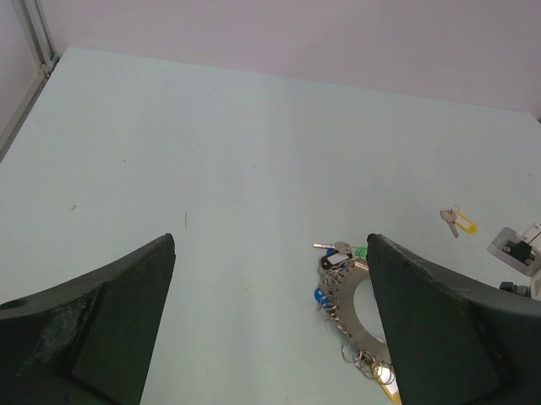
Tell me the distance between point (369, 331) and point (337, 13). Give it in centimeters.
55 centimeters
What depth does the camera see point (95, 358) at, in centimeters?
Around 8 centimeters.
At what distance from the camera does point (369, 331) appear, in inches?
Depth: 16 inches.
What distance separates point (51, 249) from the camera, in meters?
Estimated at 0.37 meters.
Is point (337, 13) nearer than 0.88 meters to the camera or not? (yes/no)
yes
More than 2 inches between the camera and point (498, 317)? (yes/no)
yes
